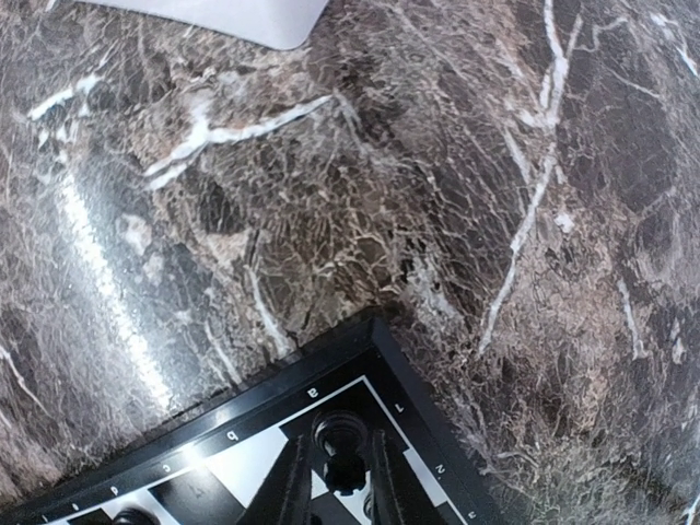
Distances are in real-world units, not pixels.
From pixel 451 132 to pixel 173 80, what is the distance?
0.102m

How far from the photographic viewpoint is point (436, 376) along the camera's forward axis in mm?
130

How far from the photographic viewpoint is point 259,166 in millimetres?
121

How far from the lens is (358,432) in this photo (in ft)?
0.351

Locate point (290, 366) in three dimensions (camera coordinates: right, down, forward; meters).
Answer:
(-0.015, 0.032, 0.111)

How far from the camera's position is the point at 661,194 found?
0.420 ft

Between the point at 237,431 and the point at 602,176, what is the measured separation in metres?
0.168

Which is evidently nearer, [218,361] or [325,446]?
[325,446]

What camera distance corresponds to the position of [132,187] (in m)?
0.119

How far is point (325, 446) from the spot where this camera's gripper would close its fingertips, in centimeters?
1.3

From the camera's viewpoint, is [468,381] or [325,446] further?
[468,381]

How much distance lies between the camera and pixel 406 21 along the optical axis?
0.386 ft

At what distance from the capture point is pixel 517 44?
4.72 inches

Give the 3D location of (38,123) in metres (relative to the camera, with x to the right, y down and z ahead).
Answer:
(-0.126, -0.059, 0.114)

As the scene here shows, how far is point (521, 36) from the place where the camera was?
12.0 centimetres

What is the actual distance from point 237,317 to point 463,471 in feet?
0.323

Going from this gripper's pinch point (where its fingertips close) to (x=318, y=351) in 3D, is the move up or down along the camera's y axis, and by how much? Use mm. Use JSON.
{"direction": "up", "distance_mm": 25}

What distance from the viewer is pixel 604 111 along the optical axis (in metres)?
0.123

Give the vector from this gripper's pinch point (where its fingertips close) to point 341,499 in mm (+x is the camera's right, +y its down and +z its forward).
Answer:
(0, 32, 22)

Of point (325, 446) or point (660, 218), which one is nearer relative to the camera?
point (325, 446)

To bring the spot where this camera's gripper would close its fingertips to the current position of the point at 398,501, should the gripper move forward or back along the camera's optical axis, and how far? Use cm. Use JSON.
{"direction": "back", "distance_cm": 3.0}

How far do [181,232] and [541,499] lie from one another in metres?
0.198

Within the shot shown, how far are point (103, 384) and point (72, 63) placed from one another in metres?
0.132

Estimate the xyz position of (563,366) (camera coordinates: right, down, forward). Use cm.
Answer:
(9.3, 4.3, 13.2)

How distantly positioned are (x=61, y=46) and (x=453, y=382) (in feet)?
0.698
